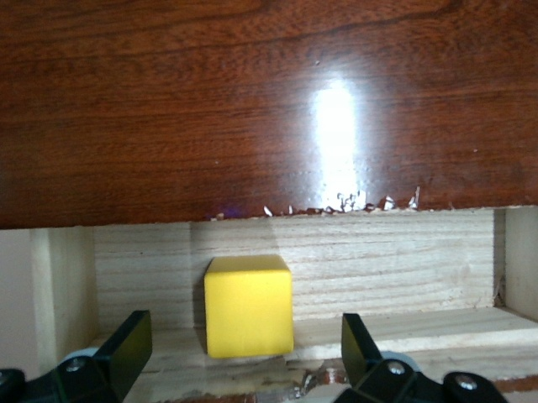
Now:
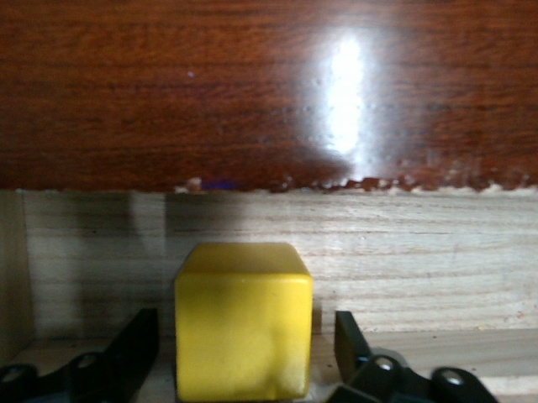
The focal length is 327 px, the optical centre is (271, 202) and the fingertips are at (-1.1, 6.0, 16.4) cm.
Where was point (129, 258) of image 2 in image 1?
[165, 270]
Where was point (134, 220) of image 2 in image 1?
[169, 243]
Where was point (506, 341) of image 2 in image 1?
[439, 317]
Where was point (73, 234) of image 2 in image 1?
[127, 256]
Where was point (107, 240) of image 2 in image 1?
[150, 259]
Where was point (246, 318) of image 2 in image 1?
[249, 300]
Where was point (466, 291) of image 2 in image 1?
[409, 283]
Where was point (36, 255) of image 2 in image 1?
[101, 272]
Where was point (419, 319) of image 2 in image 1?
[377, 306]
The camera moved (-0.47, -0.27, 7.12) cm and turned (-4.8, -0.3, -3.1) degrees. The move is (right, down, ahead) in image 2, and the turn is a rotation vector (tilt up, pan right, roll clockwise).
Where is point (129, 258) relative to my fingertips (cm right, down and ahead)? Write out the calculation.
Match in image 1: (165, 270)
Lens distortion: small
With the camera's turn undone = (165, 270) rotated by (4.8, 0.3, 3.1) degrees = (166, 236)
Parallax in x = 166 − 129 = 37 px
Pixels from centre = 166 − 271 = -105 px
Depth = (focal length × move right − pixels from centre × move ahead) ÷ parallax = (327 × (-0.47) − (-105) × 7.12) ÷ 37 = (-153.69 − (-747.6)) ÷ 37 = 593.91 ÷ 37 = 16.1 cm
Right of the camera = (x − centre x) × depth ÷ focal length = (129 − 271) × 16.1 ÷ 327 = -7.0 cm
Down from the camera = (y − centre y) × depth ÷ focal length = (258 − 202) × 16.1 ÷ 327 = 2.8 cm
From the fingertips = (right, down, depth) − fingertips = (-7.0, 2.8, 16.1) − (-1.1, 6.0, 16.4) = (-5.9, -3.2, -0.3) cm
Between the fingers? no
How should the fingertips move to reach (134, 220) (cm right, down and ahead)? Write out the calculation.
Match in image 1: (169, 243)
Lens distortion: small
With the camera's turn undone = (169, 243) rotated by (4.8, 0.3, 3.1) degrees = (170, 210)
Parallax in x = 170 − 134 = 36 px
Pixels from centre = 170 − 271 = -101 px
Depth = (focal length × move right − pixels from centre × move ahead) ÷ parallax = (327 × (-0.47) − (-101) × 7.12) ÷ 36 = (-153.69 − (-719.12)) ÷ 36 = 565.43 ÷ 36 = 15.7 cm
Right of the camera = (x − centre x) × depth ÷ focal length = (134 − 271) × 15.7 ÷ 327 = -6.6 cm
Down from the camera = (y − centre y) × depth ÷ focal length = (220 − 202) × 15.7 ÷ 327 = 0.9 cm
From the fingertips = (right, down, depth) − fingertips = (-6.6, 0.9, 15.7) − (-1.1, 6.0, 16.4) = (-5.5, -5.1, -0.7) cm
Between the fingers? no
